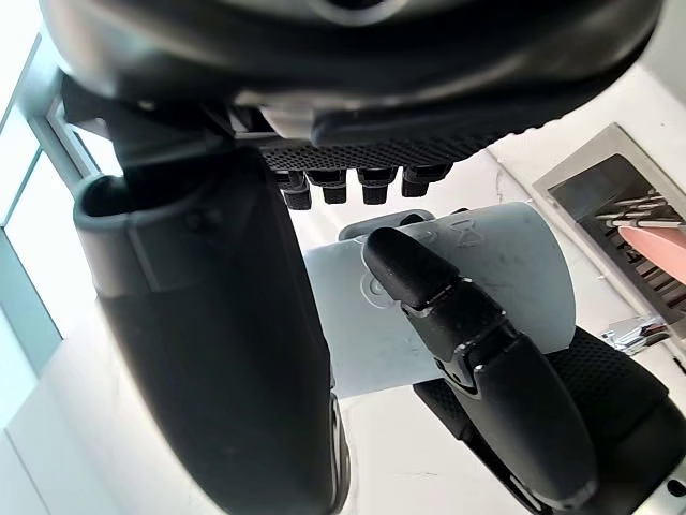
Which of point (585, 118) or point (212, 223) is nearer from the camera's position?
point (212, 223)

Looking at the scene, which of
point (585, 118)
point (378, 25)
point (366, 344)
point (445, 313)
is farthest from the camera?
point (585, 118)

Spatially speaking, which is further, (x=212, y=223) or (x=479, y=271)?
(x=479, y=271)

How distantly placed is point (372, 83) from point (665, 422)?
6.60 inches

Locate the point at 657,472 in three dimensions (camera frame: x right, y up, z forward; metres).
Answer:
(0.115, -0.079, 0.118)

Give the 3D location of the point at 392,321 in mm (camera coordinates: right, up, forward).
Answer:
(16, -22, 117)

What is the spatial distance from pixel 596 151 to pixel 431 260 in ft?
1.01

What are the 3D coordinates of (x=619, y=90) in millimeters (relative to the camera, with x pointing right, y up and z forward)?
(176, 111, 211)

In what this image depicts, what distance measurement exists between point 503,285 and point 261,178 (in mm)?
107

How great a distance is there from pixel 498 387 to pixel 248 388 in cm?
7.6

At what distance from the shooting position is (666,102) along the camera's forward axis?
181 mm

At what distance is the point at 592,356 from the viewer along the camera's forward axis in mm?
137

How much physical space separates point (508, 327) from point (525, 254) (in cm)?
4.7

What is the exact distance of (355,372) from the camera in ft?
0.39

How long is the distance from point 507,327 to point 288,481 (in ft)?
0.23

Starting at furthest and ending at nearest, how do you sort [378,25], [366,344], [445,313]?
[366,344]
[445,313]
[378,25]

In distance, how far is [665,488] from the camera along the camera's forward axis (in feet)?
0.39

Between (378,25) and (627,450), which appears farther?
(627,450)

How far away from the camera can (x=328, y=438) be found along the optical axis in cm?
7.1

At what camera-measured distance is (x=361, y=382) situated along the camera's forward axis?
4.74 inches

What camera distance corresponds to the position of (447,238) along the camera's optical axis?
4.98 inches

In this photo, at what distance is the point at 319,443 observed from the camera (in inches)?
2.67

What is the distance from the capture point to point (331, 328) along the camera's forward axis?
0.388 feet
